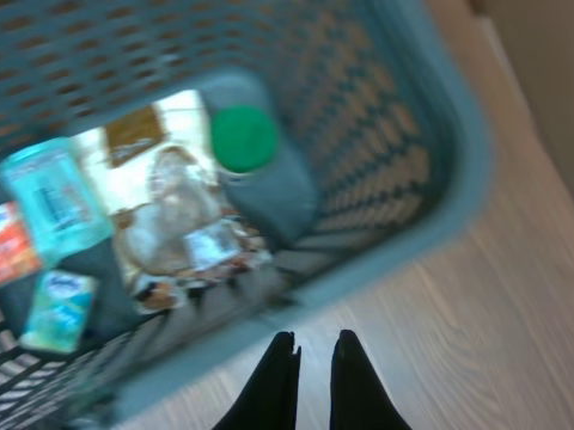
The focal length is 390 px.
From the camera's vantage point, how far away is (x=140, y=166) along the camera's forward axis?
0.421 meters

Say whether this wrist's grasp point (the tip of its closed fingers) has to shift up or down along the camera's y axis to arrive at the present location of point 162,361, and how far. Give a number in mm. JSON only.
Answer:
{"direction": "down", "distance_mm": 40}

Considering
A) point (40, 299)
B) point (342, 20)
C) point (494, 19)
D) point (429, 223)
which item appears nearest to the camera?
point (429, 223)

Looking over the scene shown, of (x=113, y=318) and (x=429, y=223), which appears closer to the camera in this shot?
(x=429, y=223)

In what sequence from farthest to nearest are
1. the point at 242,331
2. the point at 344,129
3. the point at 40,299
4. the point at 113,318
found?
the point at 113,318, the point at 40,299, the point at 344,129, the point at 242,331

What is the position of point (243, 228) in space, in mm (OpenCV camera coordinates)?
(-47, 15, 421)

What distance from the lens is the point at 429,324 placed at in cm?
49.9

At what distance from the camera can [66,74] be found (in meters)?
0.352

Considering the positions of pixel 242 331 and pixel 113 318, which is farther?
pixel 113 318

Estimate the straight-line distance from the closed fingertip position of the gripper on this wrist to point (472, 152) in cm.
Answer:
18.0

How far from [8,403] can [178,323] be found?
0.466ft

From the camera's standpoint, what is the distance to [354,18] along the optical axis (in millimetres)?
271

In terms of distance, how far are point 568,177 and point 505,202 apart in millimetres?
126

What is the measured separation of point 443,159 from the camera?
0.240m

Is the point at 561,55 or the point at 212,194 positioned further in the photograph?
the point at 561,55

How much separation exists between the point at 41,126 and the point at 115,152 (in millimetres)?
76

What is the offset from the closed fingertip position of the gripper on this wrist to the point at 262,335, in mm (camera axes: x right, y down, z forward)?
(-14, 27, 104)

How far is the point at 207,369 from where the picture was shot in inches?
7.58

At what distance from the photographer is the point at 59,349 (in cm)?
38.3

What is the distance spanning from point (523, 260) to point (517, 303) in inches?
2.41

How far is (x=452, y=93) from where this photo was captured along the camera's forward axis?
22.5cm

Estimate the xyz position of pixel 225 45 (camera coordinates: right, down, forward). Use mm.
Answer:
(-66, -181, 417)

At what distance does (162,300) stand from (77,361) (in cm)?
9.5

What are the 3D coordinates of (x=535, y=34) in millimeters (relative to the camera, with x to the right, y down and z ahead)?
(360, -263, 547)

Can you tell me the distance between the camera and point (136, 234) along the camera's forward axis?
0.425 meters

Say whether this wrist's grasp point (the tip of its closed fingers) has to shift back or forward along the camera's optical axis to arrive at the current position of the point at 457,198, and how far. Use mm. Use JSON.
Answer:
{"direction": "forward", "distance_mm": 125}

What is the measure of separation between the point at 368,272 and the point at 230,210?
9.68 inches
